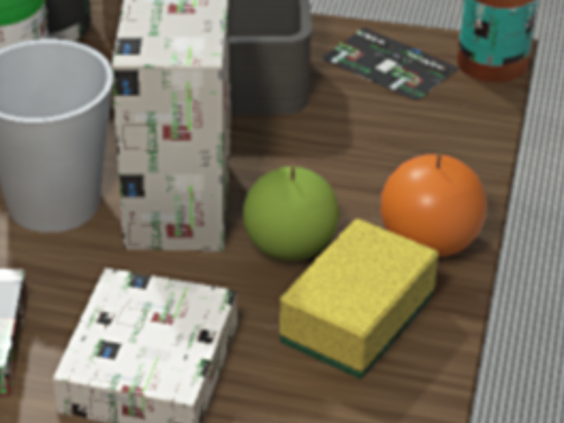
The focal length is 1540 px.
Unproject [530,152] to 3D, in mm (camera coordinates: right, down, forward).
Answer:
(354, -83, 2261)

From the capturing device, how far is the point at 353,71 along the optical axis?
1.146 m

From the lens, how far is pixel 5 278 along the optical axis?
0.928 m

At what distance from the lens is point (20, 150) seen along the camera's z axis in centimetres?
94.7

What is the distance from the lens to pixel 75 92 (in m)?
1.009

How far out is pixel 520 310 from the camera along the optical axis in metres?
2.004

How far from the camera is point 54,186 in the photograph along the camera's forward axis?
38.21 inches

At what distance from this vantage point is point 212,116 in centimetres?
92.1

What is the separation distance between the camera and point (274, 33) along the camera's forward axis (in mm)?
1149

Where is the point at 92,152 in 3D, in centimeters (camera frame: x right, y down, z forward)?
(-12.0, -3.7, 97.0)

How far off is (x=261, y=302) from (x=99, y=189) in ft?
0.457
